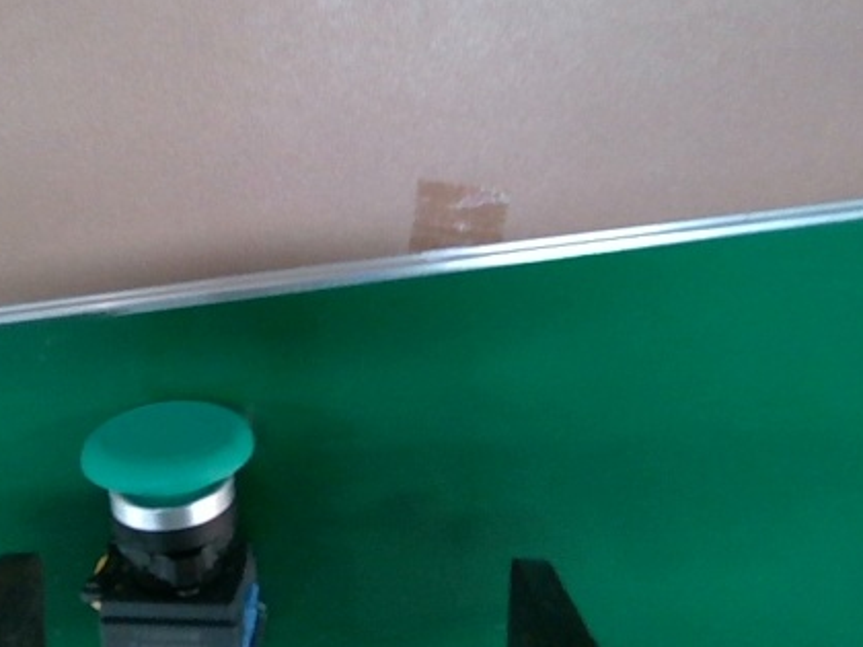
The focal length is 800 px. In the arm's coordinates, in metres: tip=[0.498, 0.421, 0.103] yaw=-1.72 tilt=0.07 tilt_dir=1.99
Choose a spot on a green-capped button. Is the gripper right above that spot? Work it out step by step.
Green-capped button: pixel (171, 574)
Going straight down, the gripper lands at: (300, 504)
Offset right in the picture ~ -0.027 m
Offset up in the picture ~ -0.006 m
Picture right, in the arm's axes = (cos(yaw), sin(yaw)) = (cos(-1.72), sin(-1.72)) = (-0.149, -0.989)
Picture up, in the arm's axes = (-sin(yaw), cos(yaw)) = (0.989, -0.149)
Move = offset right * picture right + offset up * picture up = -0.027 * (-0.149, -0.989) + (-0.006) * (0.989, -0.149) = (-0.002, 0.028) m
Goal = tip + move = (0.498, 0.421) + (-0.002, 0.028) = (0.496, 0.449) m
Distance to move = sqrt((-0.002)**2 + 0.028**2) = 0.028 m
Lined up (within 0.02 m)? 0.028 >= 0.02, so no
